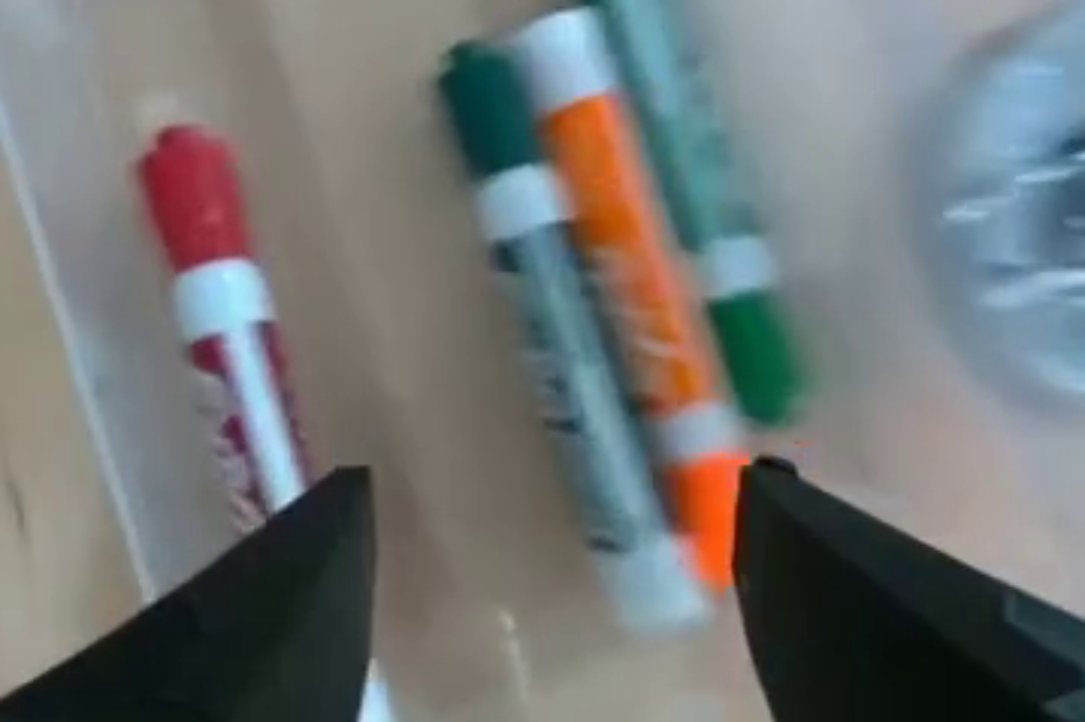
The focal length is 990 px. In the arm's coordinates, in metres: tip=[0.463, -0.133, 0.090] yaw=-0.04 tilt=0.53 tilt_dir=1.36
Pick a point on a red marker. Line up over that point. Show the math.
Red marker: at (213, 309)
Where the gripper would land: (485, 511)
Error right in the picture ≈ -0.053 m
Error up in the picture ≈ 0.037 m
Picture right, in the arm's axes = (cos(yaw), sin(yaw)) = (cos(-0.04), sin(-0.04)) = (0.999, -0.040)
Picture up, in the arm's axes = (-sin(yaw), cos(yaw)) = (0.040, 0.999)
Move = error right × picture right + error up × picture up = -0.053 × (0.999, -0.040) + 0.037 × (0.040, 0.999) = (-0.051, 0.039) m
Goal = tip + move = (0.463, -0.133) + (-0.051, 0.039) = (0.412, -0.094) m
Distance to move = √((-0.051)² + 0.039²) = 0.064 m
Lined up to begin with (within 0.02 m)? 0.064 ≥ 0.02, so no
